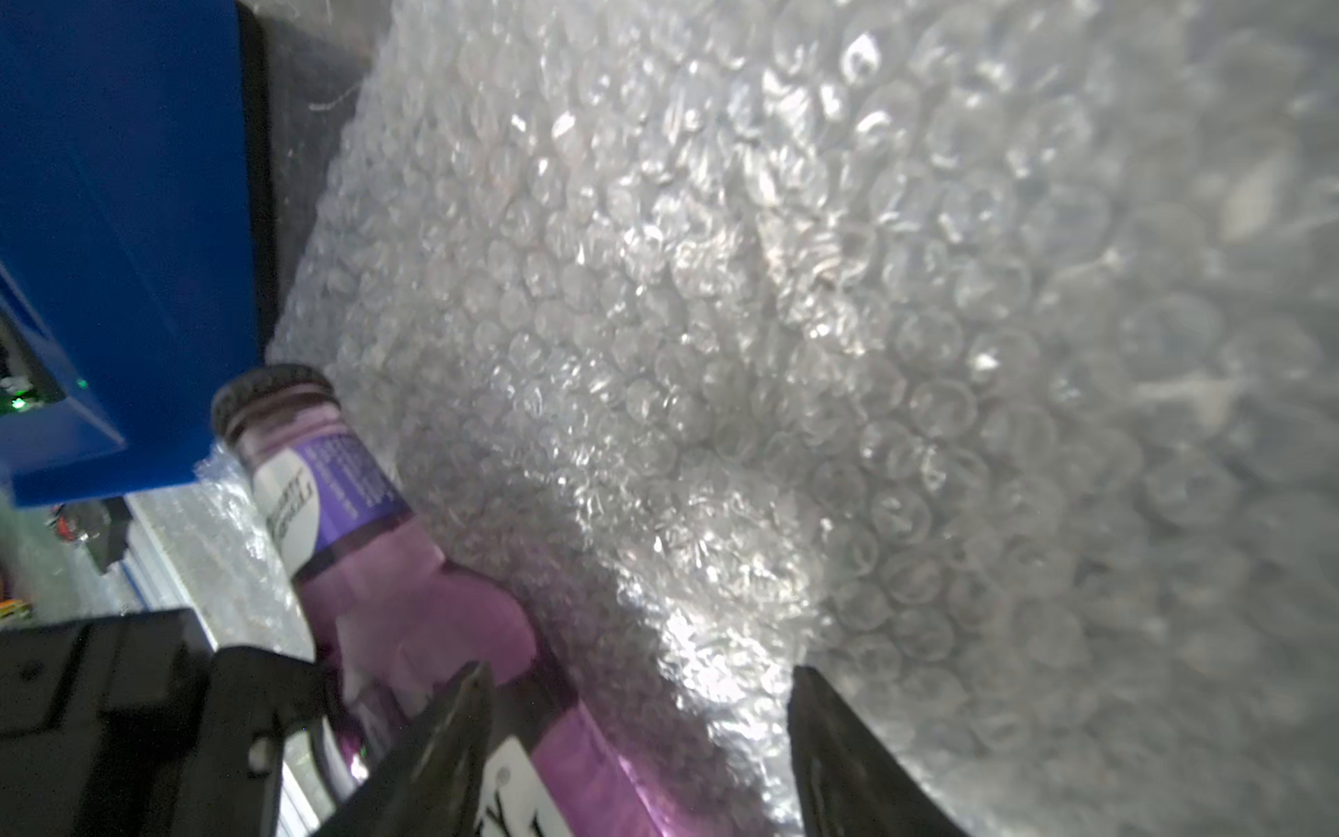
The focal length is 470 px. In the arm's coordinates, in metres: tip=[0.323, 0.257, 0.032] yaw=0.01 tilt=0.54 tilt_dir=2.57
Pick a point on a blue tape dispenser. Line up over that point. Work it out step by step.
Blue tape dispenser: pixel (108, 218)
Where the gripper would land: (689, 625)
Gap right in the image ≈ -0.158 m
Gap up in the image ≈ 0.094 m
Image right, in the arm's axes = (cos(yaw), sin(yaw)) = (cos(0.01), sin(0.01)) = (1.000, 0.010)
Image up, in the arm's axes = (-sin(yaw), cos(yaw)) = (-0.010, 1.000)
Move = gap right * image right + gap up * image up = -0.158 * (1.000, 0.010) + 0.094 * (-0.010, 1.000) = (-0.159, 0.092) m
New position = tip + move = (0.323, 0.257) + (-0.159, 0.092) = (0.164, 0.349) m
Length of the move = sqrt((-0.159)^2 + 0.092^2) = 0.184 m
Lined up to begin with (within 0.02 m)? 0.184 >= 0.02, so no
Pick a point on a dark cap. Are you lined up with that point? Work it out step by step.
Dark cap: pixel (272, 383)
Where the gripper would land: (689, 625)
Gap right in the image ≈ -0.102 m
Gap up in the image ≈ 0.053 m
Image right, in the arm's axes = (cos(yaw), sin(yaw)) = (cos(0.01), sin(0.01)) = (1.000, 0.010)
Image up, in the arm's axes = (-sin(yaw), cos(yaw)) = (-0.010, 1.000)
Move = gap right * image right + gap up * image up = -0.102 * (1.000, 0.010) + 0.053 * (-0.010, 1.000) = (-0.103, 0.052) m
New position = tip + move = (0.323, 0.257) + (-0.103, 0.052) = (0.220, 0.309) m
Length of the move = sqrt((-0.103)^2 + 0.052^2) = 0.115 m
Lined up (within 0.02 m)? 0.115 >= 0.02, so no
